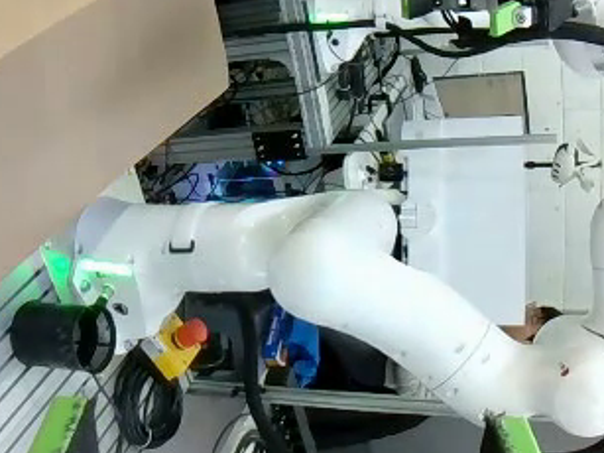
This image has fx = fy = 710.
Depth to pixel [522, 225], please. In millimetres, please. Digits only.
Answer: 1928
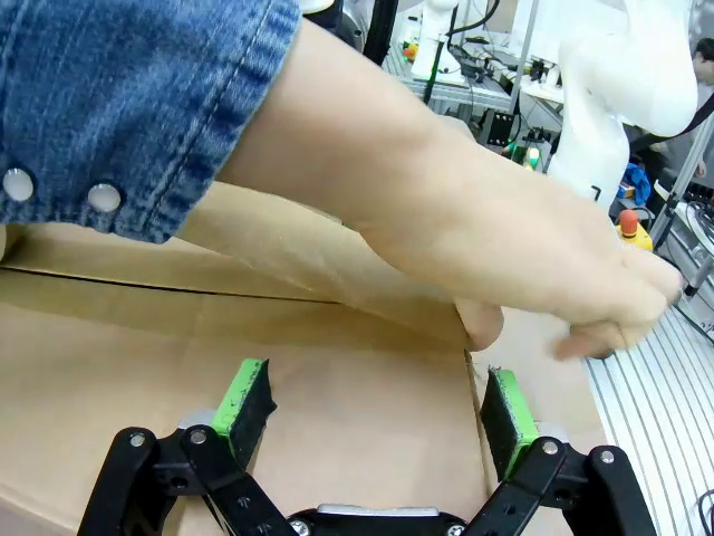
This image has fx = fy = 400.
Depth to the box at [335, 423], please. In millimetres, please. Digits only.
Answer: 139
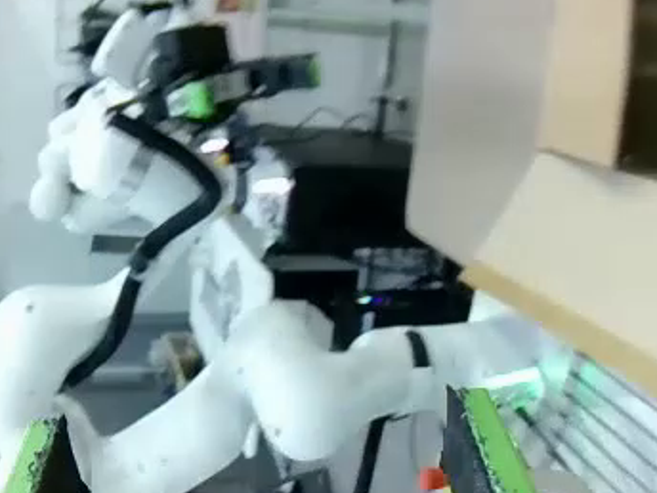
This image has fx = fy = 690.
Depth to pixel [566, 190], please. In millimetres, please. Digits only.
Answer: 498
